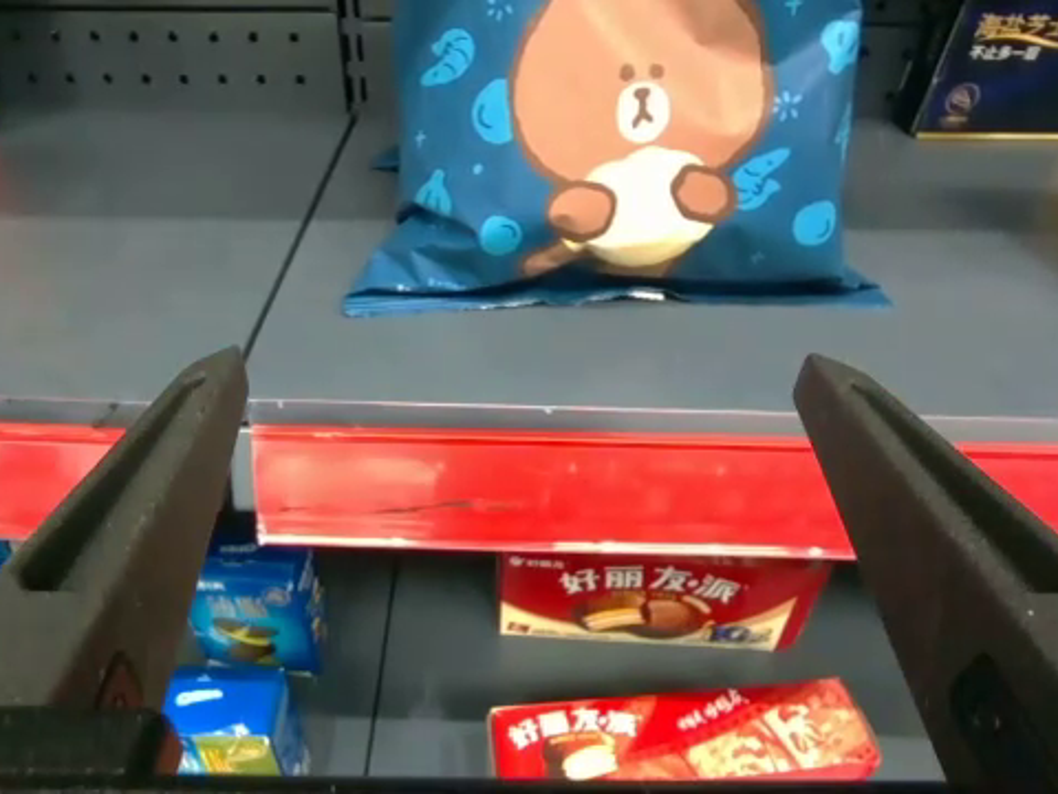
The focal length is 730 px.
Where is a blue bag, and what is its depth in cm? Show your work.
Location: (627, 124)
Edges: (400, 157), (845, 145)
Size in the image = sqrt((845 - 400)^2 + (157 - 145)^2) = 445 px
Actual size ≈ 17.0 cm
Distance from the camera = focal length * actual size / size in the image = 730 * 17.0 / 445 = 27.9 cm
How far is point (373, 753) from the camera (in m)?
0.557
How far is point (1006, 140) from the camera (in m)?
0.448
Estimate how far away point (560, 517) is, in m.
0.251
